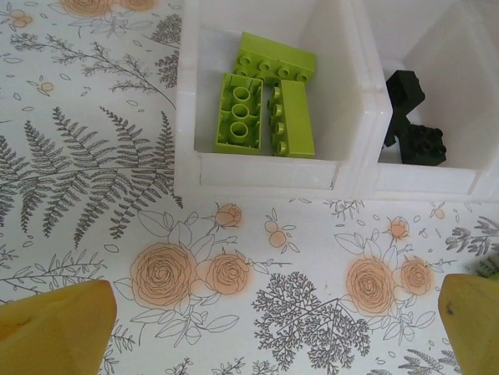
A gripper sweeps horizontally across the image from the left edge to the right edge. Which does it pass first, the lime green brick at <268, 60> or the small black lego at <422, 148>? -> The lime green brick
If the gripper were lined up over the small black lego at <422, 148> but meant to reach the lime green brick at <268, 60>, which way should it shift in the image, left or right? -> Left
